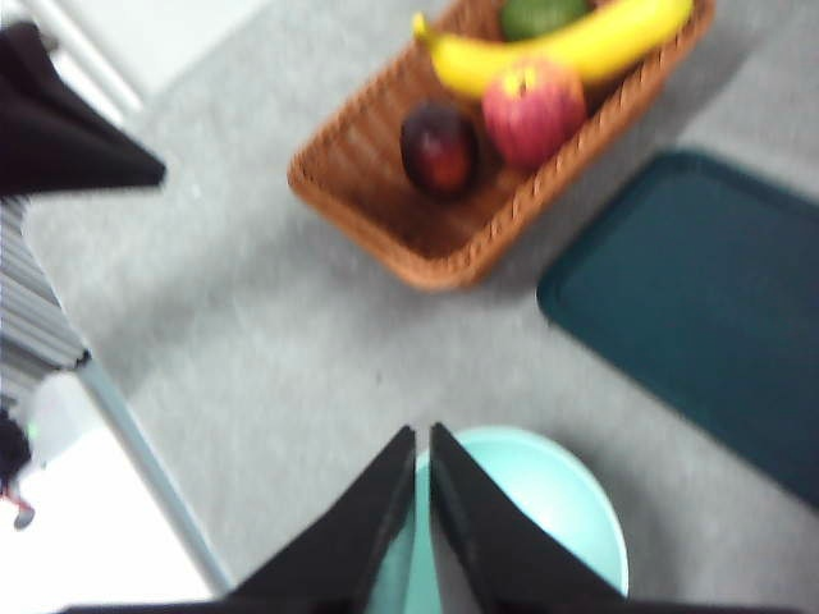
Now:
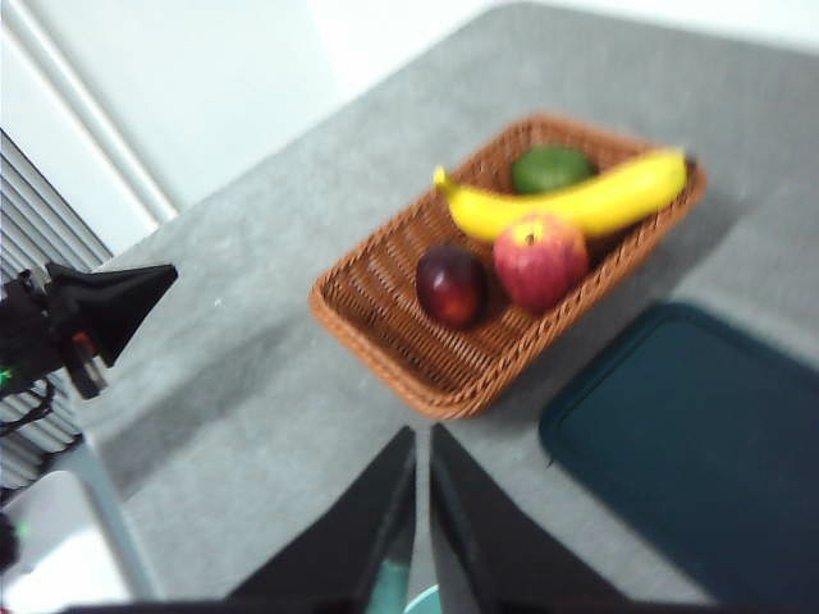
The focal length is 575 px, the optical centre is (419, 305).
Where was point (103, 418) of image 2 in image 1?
[94, 318]
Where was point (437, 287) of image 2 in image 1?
[423, 153]
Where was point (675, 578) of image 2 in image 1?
[678, 424]
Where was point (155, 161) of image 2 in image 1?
[118, 53]
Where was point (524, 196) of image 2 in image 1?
[513, 43]
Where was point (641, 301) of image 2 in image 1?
[644, 152]
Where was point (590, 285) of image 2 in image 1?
[589, 135]
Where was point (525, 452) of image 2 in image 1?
[524, 318]
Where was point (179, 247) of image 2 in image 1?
[150, 139]
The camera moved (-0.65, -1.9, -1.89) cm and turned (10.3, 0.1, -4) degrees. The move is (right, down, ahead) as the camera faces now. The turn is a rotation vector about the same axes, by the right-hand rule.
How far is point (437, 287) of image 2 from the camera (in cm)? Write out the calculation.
Match in image 1: (423, 153)
Lens distortion: small
Corrected for the turn = (423, 153) rotated by (-10.3, -0.1, 4) degrees = (429, 260)
Shift in y = 260 − 287 = -27 px
Pixels from centre = 260 − 305 = -45 px
Depth = (focal length × move down − pixels from centre × move ahead) / shift = (575 × (-1.9) − (-45) × (-1.89)) / (-27) = (-1092.5 − 85.05) / (-27) = -1177.55 / (-27) = 43.6 cm
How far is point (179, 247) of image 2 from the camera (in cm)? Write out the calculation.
Match in image 1: (150, 139)
Lens distortion: small
Corrected for the turn = (150, 139) rotated by (-10.3, -0.1, 4) degrees = (167, 229)
Shift in y = 229 − 247 = -18 px
Pixels from centre = 229 − 305 = -76 px
Depth = (focal length × move down − pixels from centre × move ahead) / shift = (575 × (-1.9) − (-76) × (-1.89)) / (-18) = (-1092.5 − 143.64) / (-18) = -1236.14 / (-18) = 68.7 cm
